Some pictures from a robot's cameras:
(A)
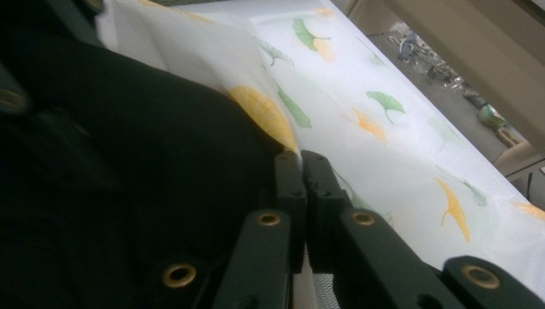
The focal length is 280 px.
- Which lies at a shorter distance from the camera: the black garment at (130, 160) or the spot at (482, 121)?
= black garment at (130, 160)
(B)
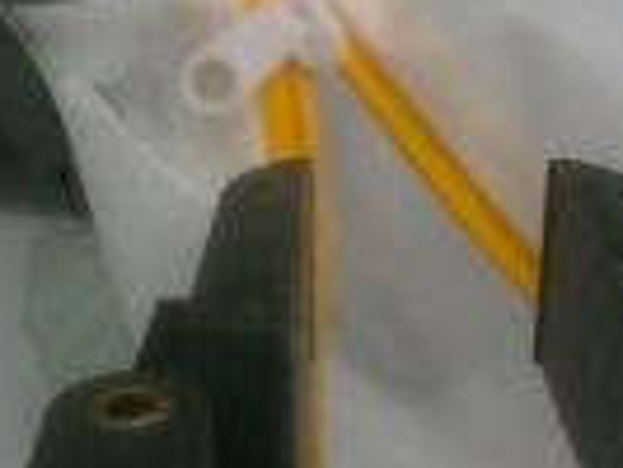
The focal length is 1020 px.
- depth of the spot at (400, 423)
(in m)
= 0.164
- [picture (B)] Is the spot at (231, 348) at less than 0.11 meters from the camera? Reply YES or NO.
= YES
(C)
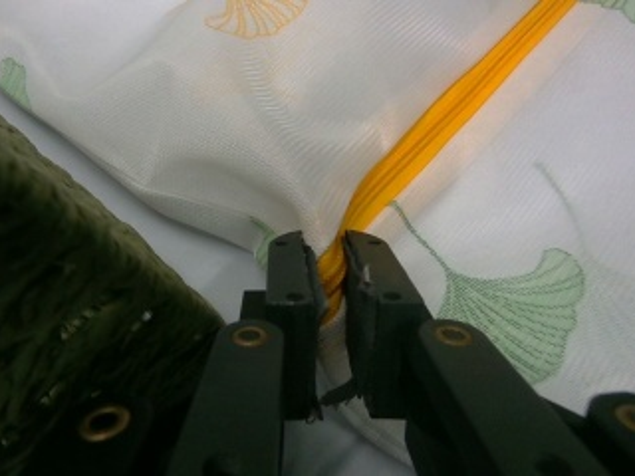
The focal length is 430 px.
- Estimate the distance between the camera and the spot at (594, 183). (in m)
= 0.133
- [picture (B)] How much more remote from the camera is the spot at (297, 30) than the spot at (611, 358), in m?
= 0.030
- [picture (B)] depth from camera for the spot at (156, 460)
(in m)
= 0.063
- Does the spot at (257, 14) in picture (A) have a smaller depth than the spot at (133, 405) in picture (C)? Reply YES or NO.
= NO
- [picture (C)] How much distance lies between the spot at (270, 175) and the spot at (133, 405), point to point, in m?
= 0.074
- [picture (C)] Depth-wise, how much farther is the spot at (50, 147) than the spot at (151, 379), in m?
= 0.069
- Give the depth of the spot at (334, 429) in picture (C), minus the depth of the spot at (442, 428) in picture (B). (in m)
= -0.075
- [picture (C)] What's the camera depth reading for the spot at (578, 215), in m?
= 0.129
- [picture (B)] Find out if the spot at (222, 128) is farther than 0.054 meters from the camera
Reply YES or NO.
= YES
